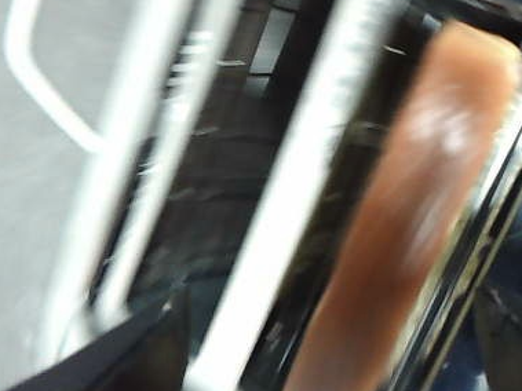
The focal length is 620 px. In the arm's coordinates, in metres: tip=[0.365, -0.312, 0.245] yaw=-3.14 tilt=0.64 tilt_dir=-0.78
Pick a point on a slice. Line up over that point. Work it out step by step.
Slice: at (413, 218)
Where the gripper would land: (356, 297)
Offset right in the image ≈ 0.014 m
Offset up in the image ≈ 0.018 m
Image right, in the arm's axes = (cos(yaw), sin(yaw)) = (cos(-3.14), sin(-3.14)) = (-1.000, -0.002)
Image up, in the arm's axes = (-sin(yaw), cos(yaw)) = (0.002, -1.000)
Move = offset right * image right + offset up * image up = 0.014 * (-1.000, -0.002) + 0.018 * (0.002, -1.000) = (-0.014, -0.018) m
New position = tip + move = (0.365, -0.312) + (-0.014, -0.018) = (0.351, -0.330) m
Distance to move = sqrt((-0.014)^2 + (-0.018)^2) = 0.023 m
Lined up to begin with (within 0.02 m)? 0.023 >= 0.02, so no
